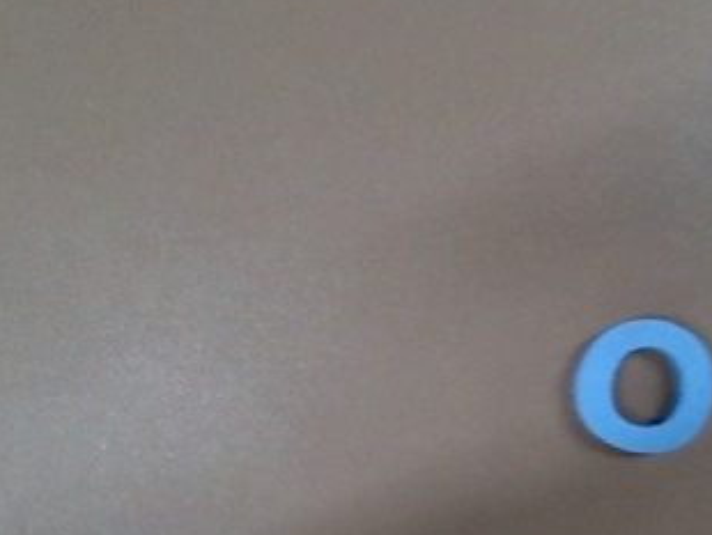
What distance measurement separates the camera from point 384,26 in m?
0.223

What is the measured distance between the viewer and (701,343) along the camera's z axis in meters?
0.208

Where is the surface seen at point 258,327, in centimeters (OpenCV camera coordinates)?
(-2.3, 1.5, 22.3)

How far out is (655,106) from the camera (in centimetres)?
21.3

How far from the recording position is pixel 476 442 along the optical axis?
0.214 meters

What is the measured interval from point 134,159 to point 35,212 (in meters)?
0.027

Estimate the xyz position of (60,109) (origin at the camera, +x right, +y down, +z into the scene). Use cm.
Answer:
(-7.0, -3.7, 23.2)

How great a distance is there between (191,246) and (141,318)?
2.1cm

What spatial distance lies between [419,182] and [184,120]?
0.191 feet

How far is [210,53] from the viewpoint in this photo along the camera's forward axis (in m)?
0.228

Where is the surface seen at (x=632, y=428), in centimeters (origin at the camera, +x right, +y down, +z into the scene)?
(6.5, 3.8, 20.2)

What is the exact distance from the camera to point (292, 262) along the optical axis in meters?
0.222

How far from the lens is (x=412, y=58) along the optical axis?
0.222 metres

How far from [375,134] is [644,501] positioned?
0.111 m

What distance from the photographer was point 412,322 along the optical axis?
0.715ft

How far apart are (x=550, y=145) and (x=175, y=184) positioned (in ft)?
0.298

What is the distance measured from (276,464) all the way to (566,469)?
71mm

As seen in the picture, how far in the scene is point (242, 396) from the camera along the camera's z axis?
0.729ft
